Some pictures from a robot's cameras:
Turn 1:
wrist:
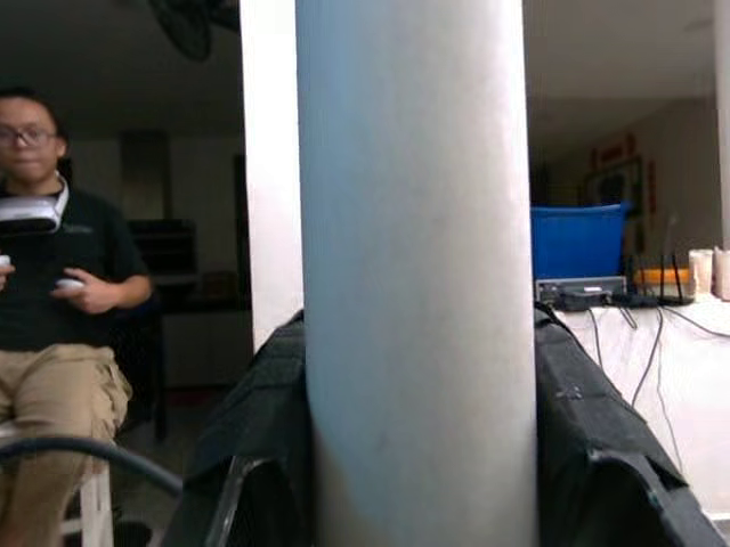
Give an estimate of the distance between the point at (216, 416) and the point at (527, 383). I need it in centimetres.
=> 4.4 cm
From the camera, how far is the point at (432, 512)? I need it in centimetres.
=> 6.2 cm
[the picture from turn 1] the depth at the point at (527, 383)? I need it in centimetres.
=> 6.4 cm
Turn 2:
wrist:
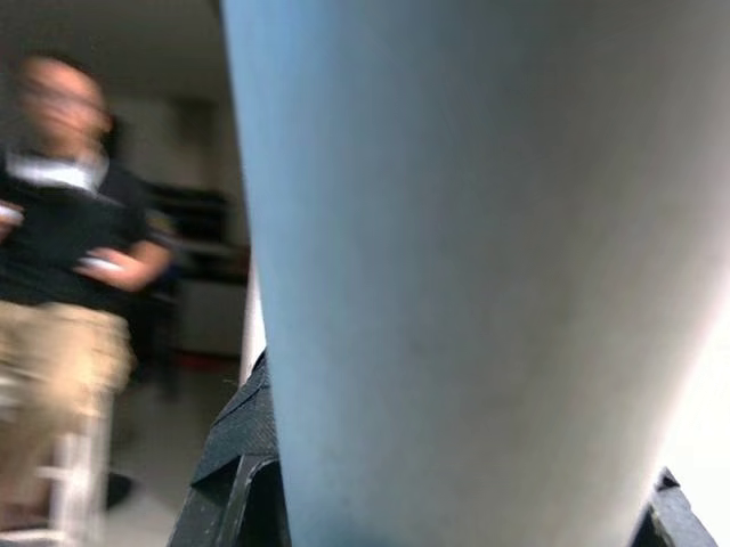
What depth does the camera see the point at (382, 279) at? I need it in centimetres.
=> 4.6 cm
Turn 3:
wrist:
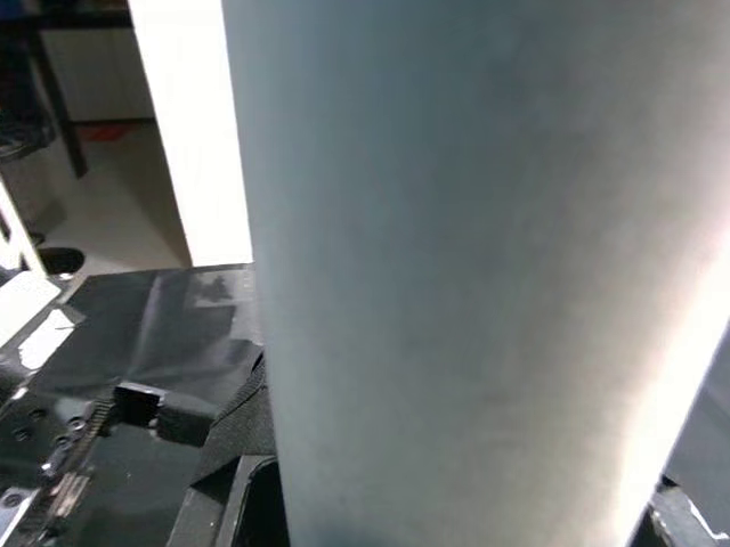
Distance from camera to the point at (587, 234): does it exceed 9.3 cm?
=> no
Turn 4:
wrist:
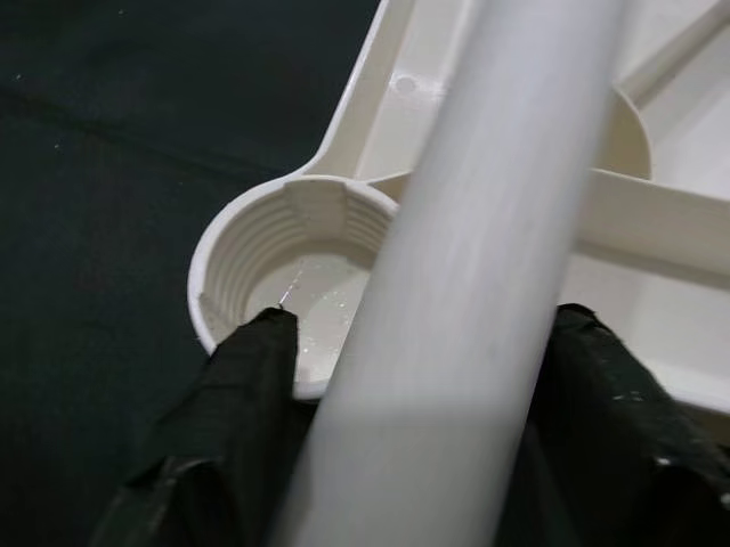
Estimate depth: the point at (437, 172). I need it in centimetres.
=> 8.8 cm
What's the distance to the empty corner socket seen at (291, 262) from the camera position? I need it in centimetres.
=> 13.2 cm
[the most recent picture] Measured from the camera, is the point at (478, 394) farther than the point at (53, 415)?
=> no
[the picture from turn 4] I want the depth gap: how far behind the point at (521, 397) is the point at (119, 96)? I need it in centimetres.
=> 7.5 cm
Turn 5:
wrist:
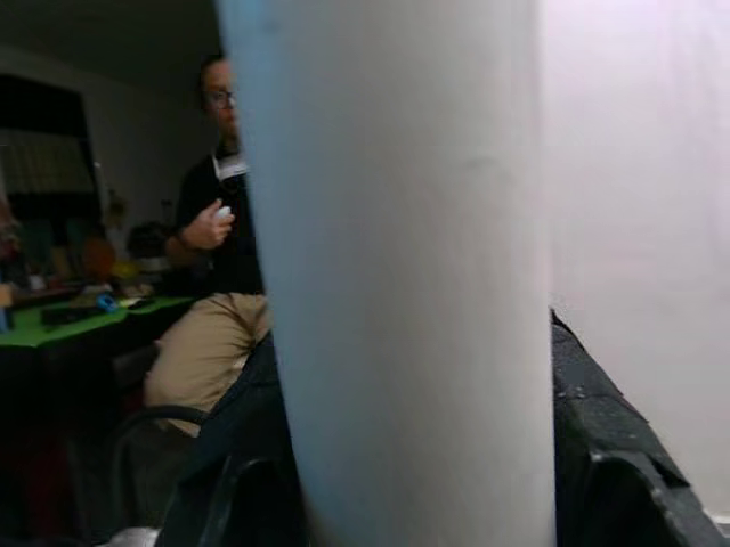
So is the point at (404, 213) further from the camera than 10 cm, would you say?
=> no
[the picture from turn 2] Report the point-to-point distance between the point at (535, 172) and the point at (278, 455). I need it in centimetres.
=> 5.2 cm
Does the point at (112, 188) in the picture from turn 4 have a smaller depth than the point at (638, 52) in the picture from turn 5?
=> yes
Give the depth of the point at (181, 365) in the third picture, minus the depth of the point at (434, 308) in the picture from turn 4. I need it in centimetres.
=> 24.9 cm
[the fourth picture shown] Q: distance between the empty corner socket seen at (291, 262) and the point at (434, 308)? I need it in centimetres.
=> 6.6 cm
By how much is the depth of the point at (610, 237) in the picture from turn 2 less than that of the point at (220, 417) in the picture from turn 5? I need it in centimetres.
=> 2.2 cm
